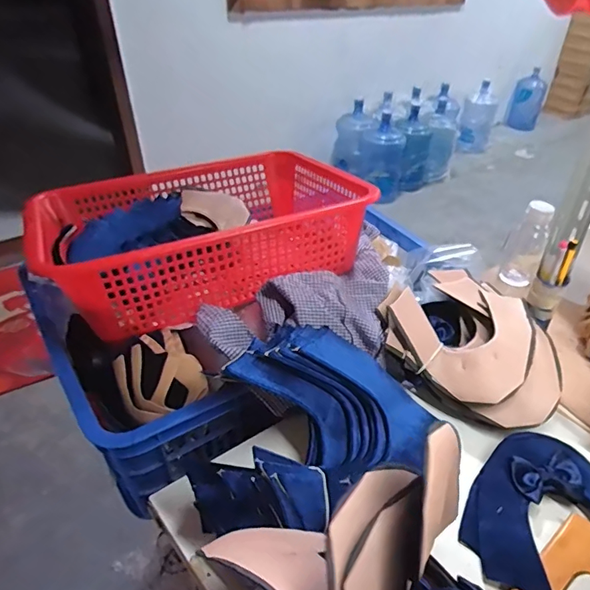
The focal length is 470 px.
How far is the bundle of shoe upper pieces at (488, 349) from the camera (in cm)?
67.7
